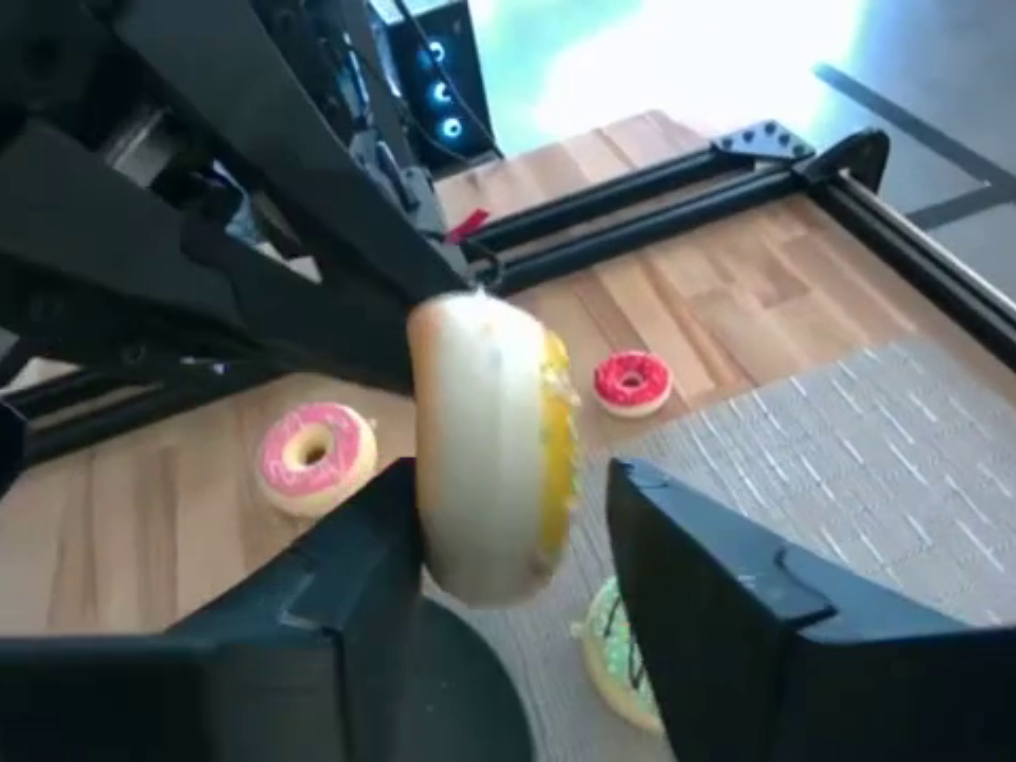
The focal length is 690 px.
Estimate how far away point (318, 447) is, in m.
0.473
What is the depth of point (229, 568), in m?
0.444
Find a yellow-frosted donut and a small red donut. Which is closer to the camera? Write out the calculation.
Yellow-frosted donut: pixel (494, 449), depth: about 8.7 cm
Small red donut: pixel (631, 382), depth: about 46.2 cm
Comparison: 8.7 < 46.2
Closer: yellow-frosted donut
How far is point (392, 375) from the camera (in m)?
0.106
